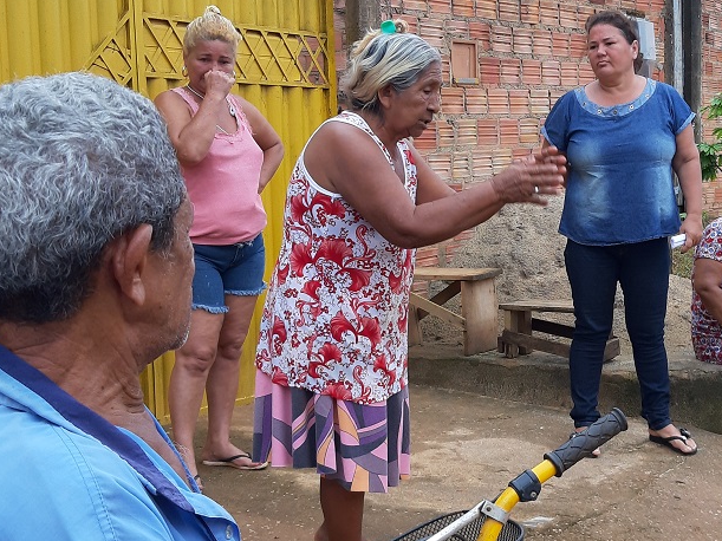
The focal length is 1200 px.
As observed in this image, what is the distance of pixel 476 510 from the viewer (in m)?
1.93

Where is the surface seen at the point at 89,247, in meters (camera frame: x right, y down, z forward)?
(-0.27, -0.02, 1.28)

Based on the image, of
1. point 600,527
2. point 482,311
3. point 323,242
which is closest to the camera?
point 323,242

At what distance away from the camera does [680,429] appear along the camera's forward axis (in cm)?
491

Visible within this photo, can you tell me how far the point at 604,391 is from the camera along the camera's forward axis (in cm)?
556

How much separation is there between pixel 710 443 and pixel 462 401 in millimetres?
1277

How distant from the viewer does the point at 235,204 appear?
4273 millimetres

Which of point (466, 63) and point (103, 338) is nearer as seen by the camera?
point (103, 338)

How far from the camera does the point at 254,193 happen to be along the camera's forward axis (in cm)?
438

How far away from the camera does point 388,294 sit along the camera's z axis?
124 inches

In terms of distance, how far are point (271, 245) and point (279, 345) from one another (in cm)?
286

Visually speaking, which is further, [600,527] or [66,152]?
[600,527]

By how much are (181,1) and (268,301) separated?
255 cm

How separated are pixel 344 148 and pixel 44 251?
5.79 feet

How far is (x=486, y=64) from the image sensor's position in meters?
7.07

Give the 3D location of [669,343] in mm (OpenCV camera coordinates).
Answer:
(1688, 400, 6419)

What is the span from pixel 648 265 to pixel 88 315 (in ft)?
12.1

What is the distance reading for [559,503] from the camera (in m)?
4.19

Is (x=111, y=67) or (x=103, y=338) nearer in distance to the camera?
(x=103, y=338)

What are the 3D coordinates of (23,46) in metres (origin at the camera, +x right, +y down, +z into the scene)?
(-1.31, -0.88, 4.96)

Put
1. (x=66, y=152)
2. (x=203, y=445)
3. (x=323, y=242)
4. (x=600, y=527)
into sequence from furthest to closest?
1. (x=203, y=445)
2. (x=600, y=527)
3. (x=323, y=242)
4. (x=66, y=152)

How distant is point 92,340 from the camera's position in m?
1.35

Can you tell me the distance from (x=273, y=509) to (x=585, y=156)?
5.99 feet
